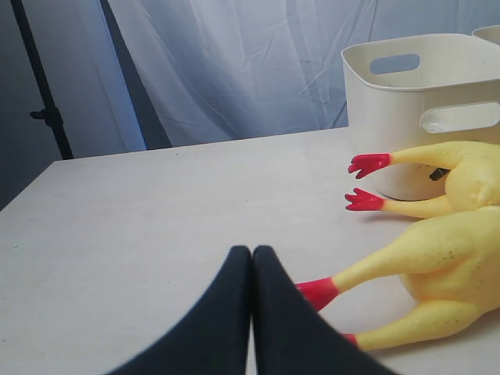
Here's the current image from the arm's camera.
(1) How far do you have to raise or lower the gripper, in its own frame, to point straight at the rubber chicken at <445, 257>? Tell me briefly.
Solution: The gripper should go 8.4 centimetres down.
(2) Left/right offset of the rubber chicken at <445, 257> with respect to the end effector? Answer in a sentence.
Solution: The arm's lateral step to align the jaws with the rubber chicken at <445, 257> is 13.9 centimetres right.
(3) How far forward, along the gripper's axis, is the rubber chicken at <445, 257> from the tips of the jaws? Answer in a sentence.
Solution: Projected onto the approach axis, the distance from the fingertips to the rubber chicken at <445, 257> comes to 13.7 centimetres.
